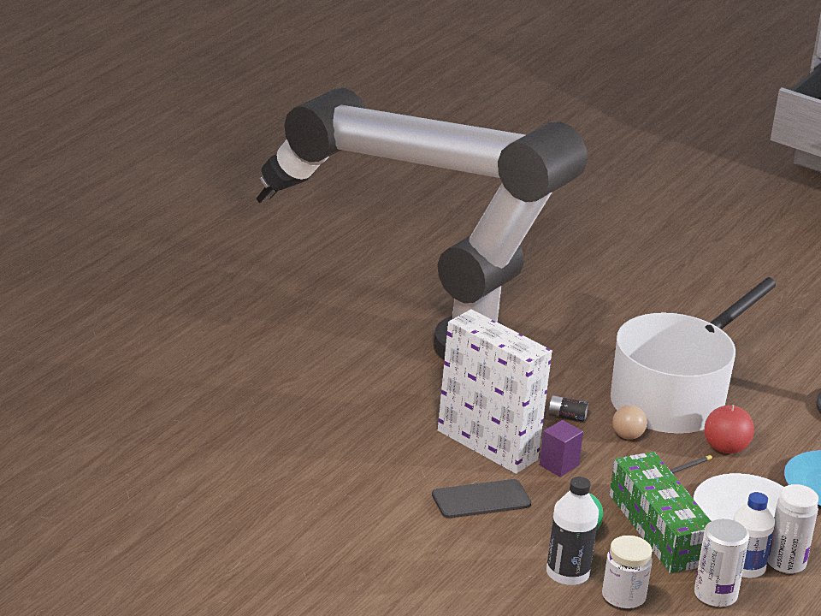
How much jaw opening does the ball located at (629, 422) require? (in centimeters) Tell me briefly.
5 cm
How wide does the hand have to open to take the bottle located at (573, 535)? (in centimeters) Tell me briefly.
7 cm wide.
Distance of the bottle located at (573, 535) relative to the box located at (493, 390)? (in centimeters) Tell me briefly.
Estimated: 34 cm.
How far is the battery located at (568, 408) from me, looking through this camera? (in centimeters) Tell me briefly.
Estimated at 386 cm.
